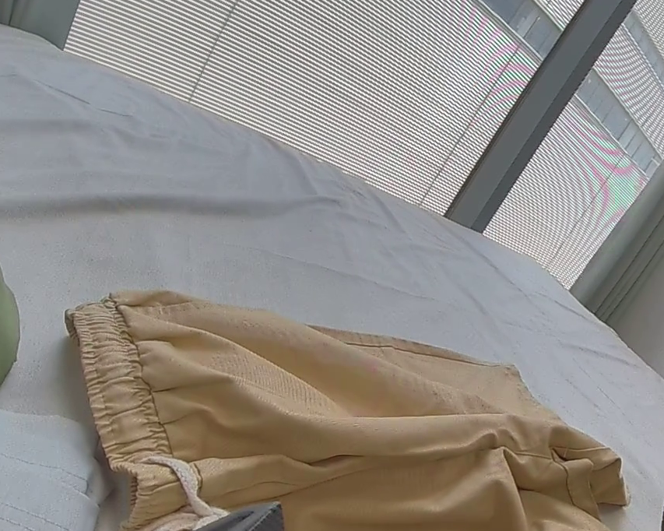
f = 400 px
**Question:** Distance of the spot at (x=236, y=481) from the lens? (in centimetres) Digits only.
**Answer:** 17.6

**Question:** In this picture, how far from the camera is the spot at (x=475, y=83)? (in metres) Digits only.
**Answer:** 1.214

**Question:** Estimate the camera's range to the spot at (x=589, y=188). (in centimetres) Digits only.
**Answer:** 144.2

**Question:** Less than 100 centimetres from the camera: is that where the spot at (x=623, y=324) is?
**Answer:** no

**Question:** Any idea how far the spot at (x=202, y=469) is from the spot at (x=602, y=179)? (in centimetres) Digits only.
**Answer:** 179.4

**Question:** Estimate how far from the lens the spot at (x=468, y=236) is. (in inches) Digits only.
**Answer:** 47.3

